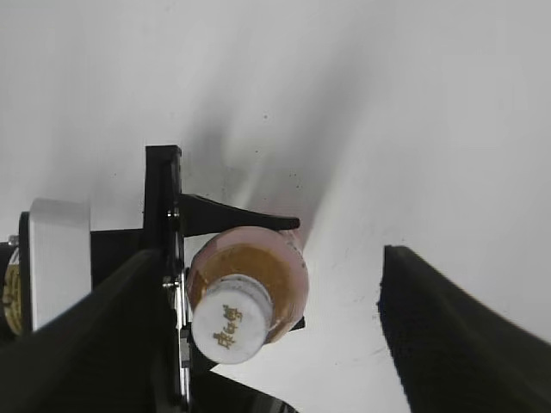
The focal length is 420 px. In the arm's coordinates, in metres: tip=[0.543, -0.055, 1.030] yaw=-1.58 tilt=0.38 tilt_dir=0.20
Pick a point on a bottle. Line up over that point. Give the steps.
Bottle: at (247, 280)
Going straight down, the gripper lands at: (287, 222)
Offset right in the image ≈ -0.014 m
Offset up in the image ≈ -0.013 m
Image right, in the arm's axes = (cos(yaw), sin(yaw)) = (cos(-1.58), sin(-1.58)) = (-0.009, -1.000)
Image up, in the arm's axes = (-sin(yaw), cos(yaw)) = (1.000, -0.009)
Move = offset right * image right + offset up * image up = -0.014 * (-0.009, -1.000) + (-0.013) * (1.000, -0.009) = (-0.013, 0.014) m
Target = tip + move = (0.543, -0.055) + (-0.013, 0.014) = (0.530, -0.041) m
Length of the move = sqrt((-0.013)^2 + 0.014^2) = 0.019 m
Already lined up (within 0.02 m)? 0.019 < 0.02, so yes
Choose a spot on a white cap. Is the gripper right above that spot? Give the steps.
White cap: at (232, 314)
Going straight down, the gripper lands at: (287, 222)
Offset right in the image ≈ -0.017 m
Offset up in the image ≈ -0.022 m
Image right, in the arm's axes = (cos(yaw), sin(yaw)) = (cos(-1.58), sin(-1.58)) = (-0.009, -1.000)
Image up, in the arm's axes = (-sin(yaw), cos(yaw)) = (1.000, -0.009)
Move = offset right * image right + offset up * image up = -0.017 * (-0.009, -1.000) + (-0.022) * (1.000, -0.009) = (-0.022, 0.017) m
Target = tip + move = (0.543, -0.055) + (-0.022, 0.017) = (0.521, -0.038) m
Length of the move = sqrt((-0.022)^2 + 0.017^2) = 0.028 m
Lined up (within 0.02 m)? 0.028 >= 0.02, so no
